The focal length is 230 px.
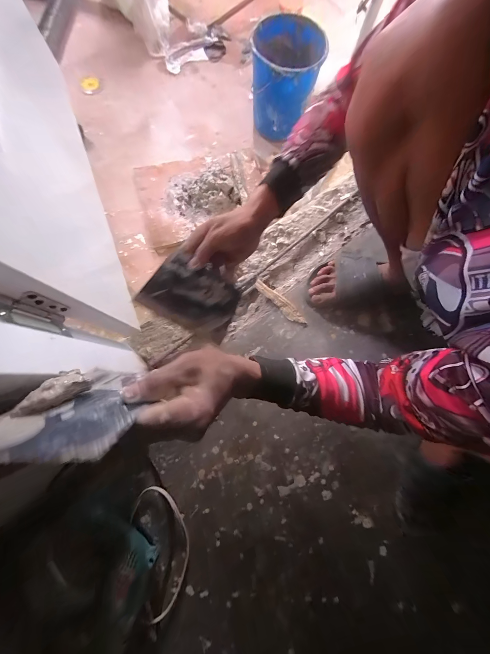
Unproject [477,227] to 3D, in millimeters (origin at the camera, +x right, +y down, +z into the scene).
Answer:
(221, -94, 220)

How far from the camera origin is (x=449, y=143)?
0.717 ft

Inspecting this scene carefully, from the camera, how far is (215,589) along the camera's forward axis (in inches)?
20.01

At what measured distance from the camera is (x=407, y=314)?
0.564m

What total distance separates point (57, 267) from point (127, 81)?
3.099 ft

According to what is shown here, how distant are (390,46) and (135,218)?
35.29 inches

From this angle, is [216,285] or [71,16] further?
[71,16]

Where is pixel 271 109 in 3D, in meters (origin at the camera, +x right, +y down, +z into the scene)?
(0.098, -0.795, 0.850)

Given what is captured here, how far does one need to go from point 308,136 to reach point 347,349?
0.411 meters

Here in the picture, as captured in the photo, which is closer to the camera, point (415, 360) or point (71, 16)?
point (415, 360)

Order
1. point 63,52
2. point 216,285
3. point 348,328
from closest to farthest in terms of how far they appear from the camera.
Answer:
point 216,285
point 348,328
point 63,52

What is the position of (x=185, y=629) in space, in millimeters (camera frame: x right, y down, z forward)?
(-121, 616, 474)

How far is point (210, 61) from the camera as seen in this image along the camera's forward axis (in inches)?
41.89

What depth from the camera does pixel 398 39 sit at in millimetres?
193

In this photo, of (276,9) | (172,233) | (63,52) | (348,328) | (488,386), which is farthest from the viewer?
(276,9)

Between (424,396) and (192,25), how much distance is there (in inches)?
67.79

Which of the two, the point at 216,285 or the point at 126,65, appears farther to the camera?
the point at 126,65

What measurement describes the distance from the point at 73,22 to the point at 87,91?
363 millimetres

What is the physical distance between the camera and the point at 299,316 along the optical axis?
0.540m

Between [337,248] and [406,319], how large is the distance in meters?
0.240

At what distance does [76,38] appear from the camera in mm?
1032

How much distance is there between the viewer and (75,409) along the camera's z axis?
0.191 metres

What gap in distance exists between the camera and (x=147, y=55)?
1.055 meters
